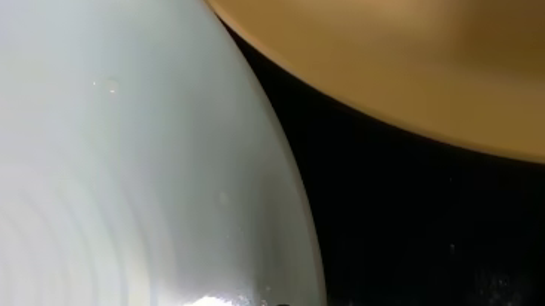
- viewer distance to the surface at 11,116: 11.4 cm
- measured distance the surface at 204,125 to the surface at 468,12: 5.7 cm
- camera range to the surface at 275,244: 10.2 cm
- depth of the surface at 459,46: 8.3 cm
- range to the surface at 204,125: 10.5 cm
- range to the surface at 468,12: 8.3 cm
- depth reading for the surface at 426,69: 8.4 cm
- the surface at 297,202 distance to camera: 10.0 cm
